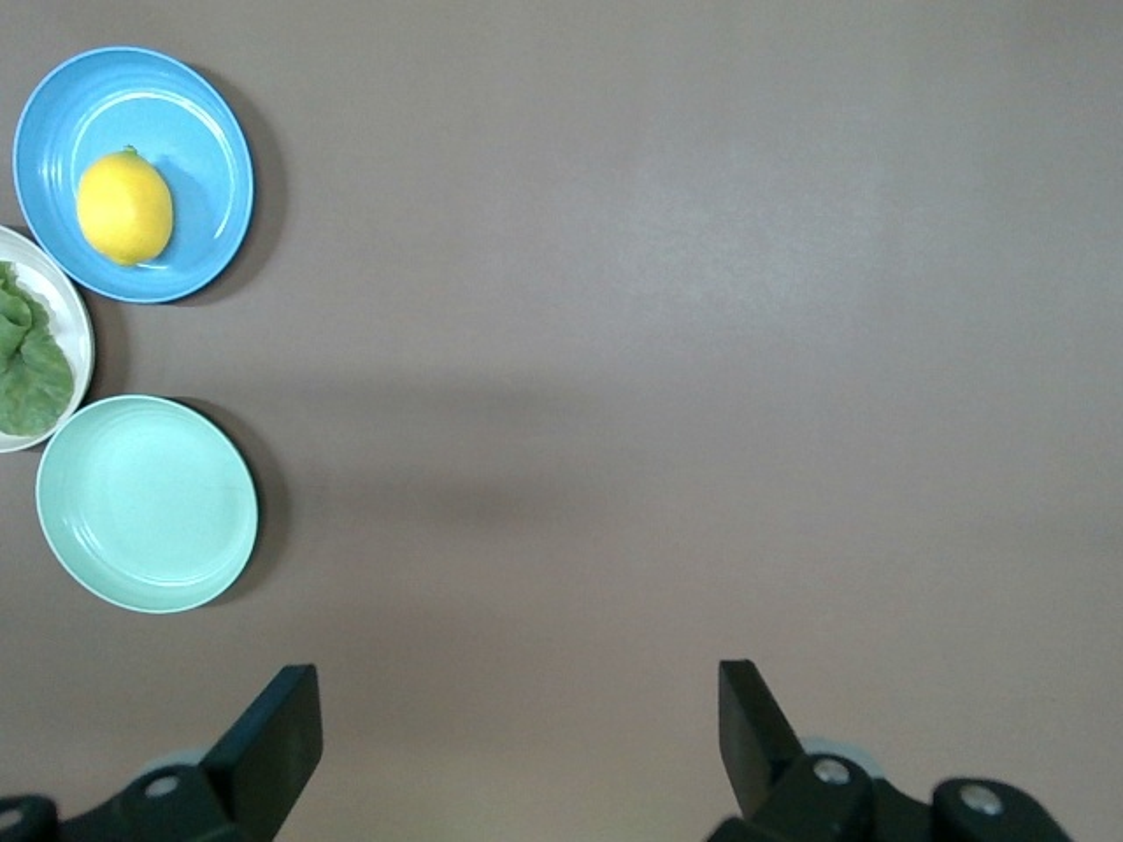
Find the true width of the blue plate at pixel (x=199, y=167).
19.8 centimeters
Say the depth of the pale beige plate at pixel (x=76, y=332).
58.1 centimeters
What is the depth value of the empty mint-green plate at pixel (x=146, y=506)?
61.2 centimeters
